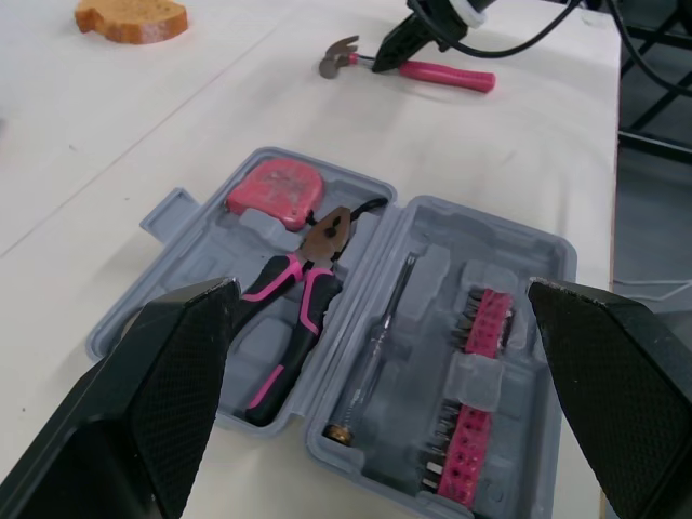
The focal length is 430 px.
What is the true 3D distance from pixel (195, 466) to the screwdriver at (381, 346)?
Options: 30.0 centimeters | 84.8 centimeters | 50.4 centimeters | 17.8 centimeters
17.8 centimeters
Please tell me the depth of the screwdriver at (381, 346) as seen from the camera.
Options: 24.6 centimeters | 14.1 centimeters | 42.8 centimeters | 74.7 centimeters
24.6 centimeters
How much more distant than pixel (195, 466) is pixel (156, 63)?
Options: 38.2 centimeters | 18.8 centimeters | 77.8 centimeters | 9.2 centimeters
38.2 centimeters
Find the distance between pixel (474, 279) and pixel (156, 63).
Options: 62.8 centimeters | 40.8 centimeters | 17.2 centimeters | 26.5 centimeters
40.8 centimeters
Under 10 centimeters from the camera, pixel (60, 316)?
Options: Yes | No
No
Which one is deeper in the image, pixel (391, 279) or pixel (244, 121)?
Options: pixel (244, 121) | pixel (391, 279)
pixel (244, 121)
